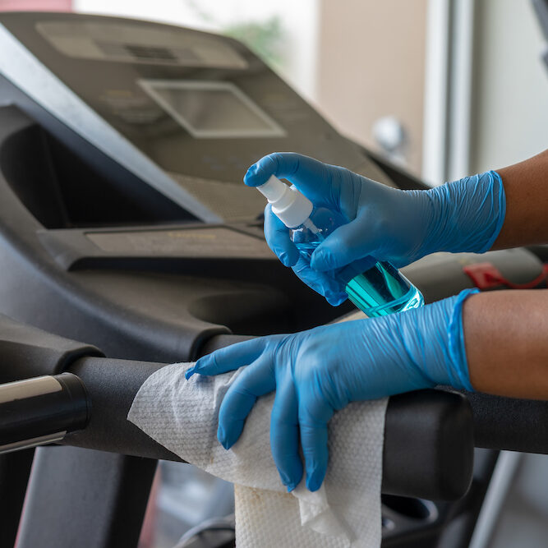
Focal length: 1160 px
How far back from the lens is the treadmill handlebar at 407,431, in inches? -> Roughly 29.2 inches.
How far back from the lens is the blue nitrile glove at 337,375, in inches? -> Roughly 30.5 inches.
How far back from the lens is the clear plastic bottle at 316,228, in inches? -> Roughly 35.1 inches.
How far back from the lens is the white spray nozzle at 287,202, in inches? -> Roughly 33.6 inches.
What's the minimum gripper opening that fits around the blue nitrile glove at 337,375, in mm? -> Roughly 98 millimetres.
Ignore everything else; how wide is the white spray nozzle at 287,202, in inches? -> Roughly 0.9 inches.
